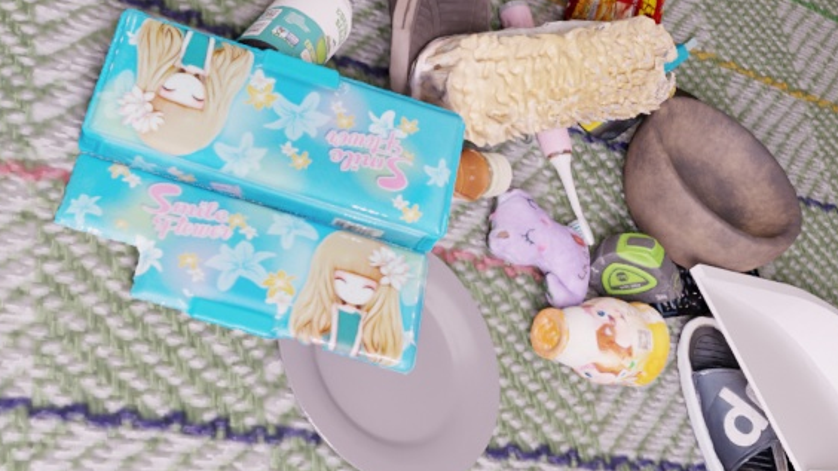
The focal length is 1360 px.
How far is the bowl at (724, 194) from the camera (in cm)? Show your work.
Edge pixels: (638, 126), (778, 256)
Actual span across the line of sight: about 16.2 cm
Apparent span = sqrt((778 - 638)^2 + (256 - 126)^2) = 191 px
Distance = focal length * actual span / apparent span = 1360 * 16.2 / 191 = 115.4 cm
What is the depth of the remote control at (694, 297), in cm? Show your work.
Edge pixels: (653, 306), (759, 269)
Actual span across the line of sight: about 9.5 cm
Apparent span = sqrt((759 - 653)^2 + (306 - 269)^2) = 112 px
Distance = focal length * actual span / apparent span = 1360 * 9.5 / 112 = 115.4 cm
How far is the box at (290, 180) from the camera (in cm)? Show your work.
Edge pixels: (78, 136), (438, 240)
Actual span across the line of sight: about 22.7 cm
Apparent span = sqrt((438 - 78)^2 + (240 - 136)^2) = 375 px
Distance = focal length * actual span / apparent span = 1360 * 22.7 / 375 = 82.3 cm
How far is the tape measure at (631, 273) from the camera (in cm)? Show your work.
Edge pixels: (590, 269), (680, 269)
Actual span across the line of sight: about 7.0 cm
Apparent span = 680 - 590 = 90 px
Distance = focal length * actual span / apparent span = 1360 * 7.0 / 90 = 105.8 cm
